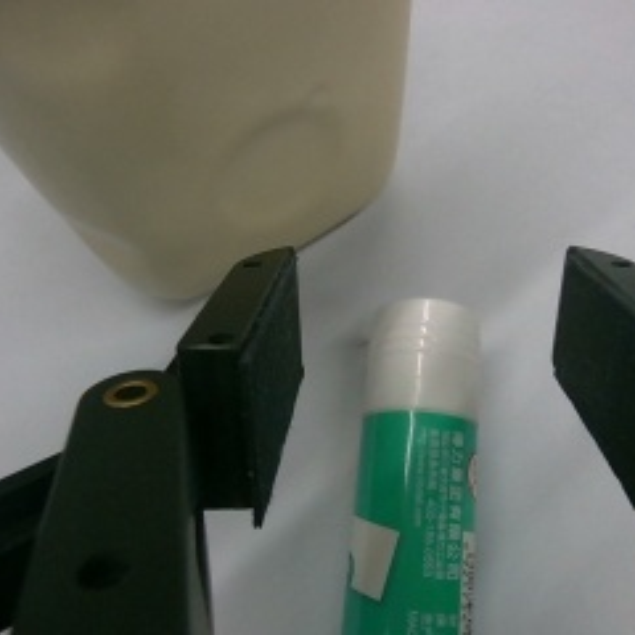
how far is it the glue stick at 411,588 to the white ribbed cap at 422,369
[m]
0.042 m

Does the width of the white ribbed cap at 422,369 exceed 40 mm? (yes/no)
No

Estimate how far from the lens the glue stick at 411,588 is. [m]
0.102 m

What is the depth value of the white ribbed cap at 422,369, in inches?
4.8 in

